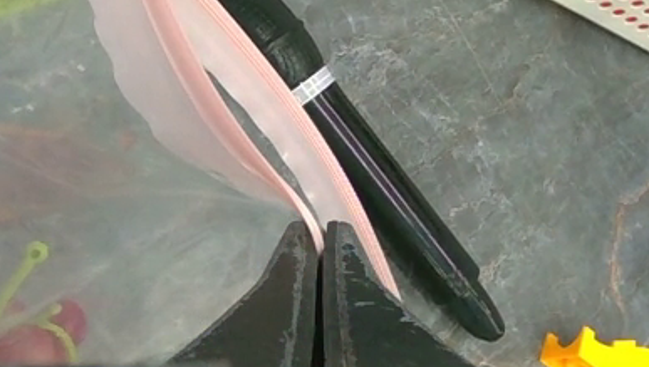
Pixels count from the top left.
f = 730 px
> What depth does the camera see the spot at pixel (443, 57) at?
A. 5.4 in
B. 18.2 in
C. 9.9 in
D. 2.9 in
B.
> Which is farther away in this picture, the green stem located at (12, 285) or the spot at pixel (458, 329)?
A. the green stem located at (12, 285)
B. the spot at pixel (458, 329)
B.
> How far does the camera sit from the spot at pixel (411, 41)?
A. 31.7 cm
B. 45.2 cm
B.
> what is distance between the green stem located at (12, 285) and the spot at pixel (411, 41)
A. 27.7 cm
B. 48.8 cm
A.
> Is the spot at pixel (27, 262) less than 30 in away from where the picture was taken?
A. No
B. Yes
B.
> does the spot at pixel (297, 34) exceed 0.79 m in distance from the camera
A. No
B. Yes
A.
